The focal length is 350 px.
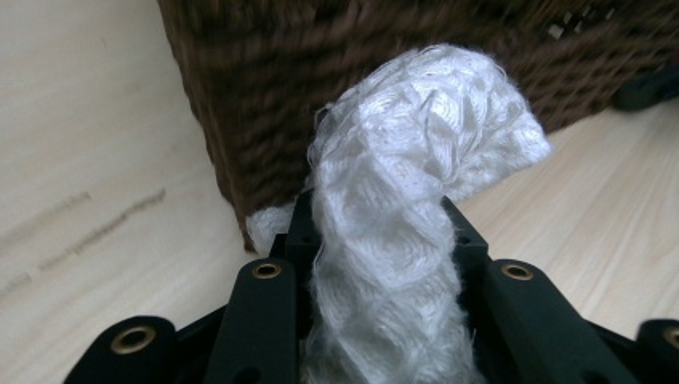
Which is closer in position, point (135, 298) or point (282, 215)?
point (282, 215)

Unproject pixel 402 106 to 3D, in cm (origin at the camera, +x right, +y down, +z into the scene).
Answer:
(1.4, -1.9, 7.8)

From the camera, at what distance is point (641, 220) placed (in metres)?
0.187

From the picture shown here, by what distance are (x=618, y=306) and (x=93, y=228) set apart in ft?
0.822

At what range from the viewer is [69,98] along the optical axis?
0.669ft

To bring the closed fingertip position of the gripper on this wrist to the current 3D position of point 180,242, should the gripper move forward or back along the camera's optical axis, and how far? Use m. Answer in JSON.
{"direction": "forward", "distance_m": 0.049}

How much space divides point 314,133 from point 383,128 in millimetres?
22

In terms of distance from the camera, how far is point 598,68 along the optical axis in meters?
0.174

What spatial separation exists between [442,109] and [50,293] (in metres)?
0.174

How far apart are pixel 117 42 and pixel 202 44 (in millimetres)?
221

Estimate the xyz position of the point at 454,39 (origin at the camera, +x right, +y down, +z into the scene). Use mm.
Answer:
(29, -39, 89)

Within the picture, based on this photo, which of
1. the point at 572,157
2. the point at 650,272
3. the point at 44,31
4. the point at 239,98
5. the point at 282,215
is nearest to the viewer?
the point at 239,98

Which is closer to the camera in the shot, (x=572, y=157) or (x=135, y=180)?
(x=135, y=180)

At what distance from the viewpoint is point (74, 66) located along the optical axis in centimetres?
21.8

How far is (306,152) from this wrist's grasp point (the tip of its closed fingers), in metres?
0.032

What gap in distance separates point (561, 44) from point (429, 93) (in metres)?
0.099

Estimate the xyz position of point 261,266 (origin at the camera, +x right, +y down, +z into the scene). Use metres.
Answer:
(-0.016, 0.016, 0.073)

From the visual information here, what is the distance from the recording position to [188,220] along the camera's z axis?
0.556 feet

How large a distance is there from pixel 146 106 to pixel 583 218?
25.5 centimetres

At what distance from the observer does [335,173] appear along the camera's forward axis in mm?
77

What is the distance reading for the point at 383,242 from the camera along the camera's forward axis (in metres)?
0.069

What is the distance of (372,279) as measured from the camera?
6.5 centimetres

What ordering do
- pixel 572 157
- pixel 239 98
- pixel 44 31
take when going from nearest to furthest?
pixel 239 98 → pixel 572 157 → pixel 44 31

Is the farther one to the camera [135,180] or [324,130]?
[135,180]

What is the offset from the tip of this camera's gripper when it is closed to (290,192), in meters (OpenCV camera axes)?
(-0.026, -0.007, 0.000)

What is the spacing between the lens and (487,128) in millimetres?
89

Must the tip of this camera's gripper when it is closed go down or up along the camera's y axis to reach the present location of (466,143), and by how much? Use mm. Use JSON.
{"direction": "up", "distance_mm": 20}
